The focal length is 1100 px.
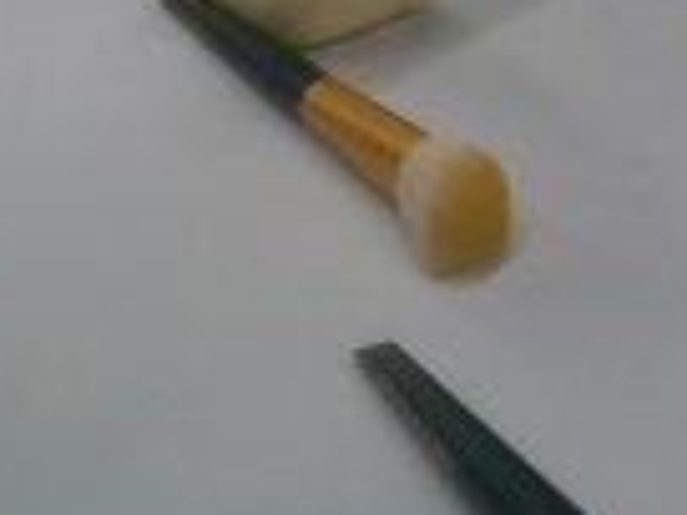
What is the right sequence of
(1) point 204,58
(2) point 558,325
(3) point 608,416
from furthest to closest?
(1) point 204,58 > (2) point 558,325 > (3) point 608,416

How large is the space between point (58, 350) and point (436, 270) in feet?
0.325

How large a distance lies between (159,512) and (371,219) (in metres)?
0.110

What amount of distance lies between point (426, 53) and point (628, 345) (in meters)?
0.144

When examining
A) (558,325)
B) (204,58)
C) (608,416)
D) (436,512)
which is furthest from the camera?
(204,58)

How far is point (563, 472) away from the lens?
24.9 centimetres

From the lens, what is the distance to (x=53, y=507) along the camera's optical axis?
0.753 feet

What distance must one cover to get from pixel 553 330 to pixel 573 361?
11 mm

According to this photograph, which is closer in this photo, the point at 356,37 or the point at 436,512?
the point at 436,512

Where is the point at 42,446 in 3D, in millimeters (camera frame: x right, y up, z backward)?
(-66, -41, -241)

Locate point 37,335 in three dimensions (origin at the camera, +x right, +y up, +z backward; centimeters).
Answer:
(-7.4, -1.9, -26.5)

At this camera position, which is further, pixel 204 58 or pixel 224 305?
pixel 204 58

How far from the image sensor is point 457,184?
0.287 metres

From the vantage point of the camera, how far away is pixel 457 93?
0.362 metres

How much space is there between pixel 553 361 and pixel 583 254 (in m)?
0.043

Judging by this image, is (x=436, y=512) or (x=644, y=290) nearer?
(x=436, y=512)

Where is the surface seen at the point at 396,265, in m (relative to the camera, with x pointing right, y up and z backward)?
(0.014, -0.001, -0.296)

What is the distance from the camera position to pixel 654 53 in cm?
39.2

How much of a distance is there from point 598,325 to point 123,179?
0.449 feet

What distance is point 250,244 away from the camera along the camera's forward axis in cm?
29.7

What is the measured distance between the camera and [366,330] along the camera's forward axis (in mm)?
276

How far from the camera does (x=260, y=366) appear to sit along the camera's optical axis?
26.4cm

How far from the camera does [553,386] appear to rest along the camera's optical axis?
0.880ft
